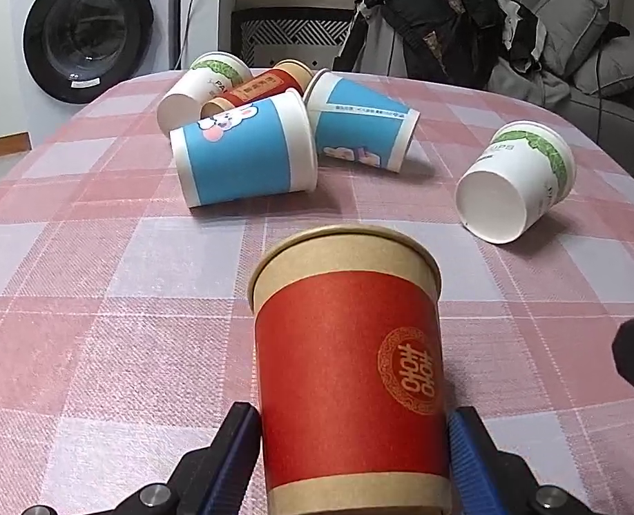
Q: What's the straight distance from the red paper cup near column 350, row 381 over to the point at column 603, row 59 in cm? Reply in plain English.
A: My estimate is 188.0 cm.
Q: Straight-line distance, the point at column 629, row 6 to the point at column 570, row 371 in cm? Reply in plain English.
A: I'd say 257.8 cm.
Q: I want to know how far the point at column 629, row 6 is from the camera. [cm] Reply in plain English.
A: 157.1 cm, roughly.
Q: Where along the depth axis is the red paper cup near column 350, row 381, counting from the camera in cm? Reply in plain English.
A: The depth is 10.7 cm.
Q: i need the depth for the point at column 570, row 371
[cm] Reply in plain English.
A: The point at column 570, row 371 sits about 18.4 cm away.
